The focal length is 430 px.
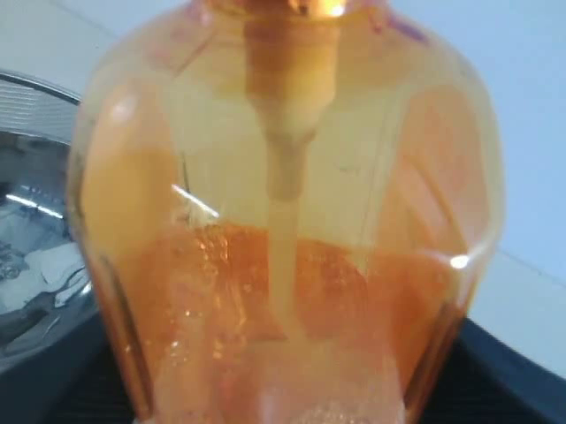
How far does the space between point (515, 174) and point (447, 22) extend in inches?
6.24

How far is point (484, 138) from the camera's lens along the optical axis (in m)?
0.412

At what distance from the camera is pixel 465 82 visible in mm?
398

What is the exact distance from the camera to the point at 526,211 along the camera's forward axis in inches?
17.17

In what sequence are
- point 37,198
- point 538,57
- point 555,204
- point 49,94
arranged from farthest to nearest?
1. point 555,204
2. point 538,57
3. point 49,94
4. point 37,198

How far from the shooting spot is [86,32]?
511 millimetres

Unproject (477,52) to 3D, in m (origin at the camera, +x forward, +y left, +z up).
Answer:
(0.387, -0.172, 0.124)

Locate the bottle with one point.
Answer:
[292,221]

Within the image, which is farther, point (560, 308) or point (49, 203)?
point (560, 308)

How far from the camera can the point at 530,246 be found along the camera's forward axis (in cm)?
45.2

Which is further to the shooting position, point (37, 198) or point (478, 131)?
point (478, 131)

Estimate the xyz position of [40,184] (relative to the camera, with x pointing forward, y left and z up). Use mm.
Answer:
(230, 126, 5)

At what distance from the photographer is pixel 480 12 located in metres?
0.372

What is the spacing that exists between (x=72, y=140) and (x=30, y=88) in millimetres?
48

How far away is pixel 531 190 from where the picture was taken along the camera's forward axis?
42.4 centimetres

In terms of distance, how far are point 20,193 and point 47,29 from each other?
33.5 cm

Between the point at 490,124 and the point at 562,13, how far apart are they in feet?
0.338

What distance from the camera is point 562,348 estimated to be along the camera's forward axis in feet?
1.256
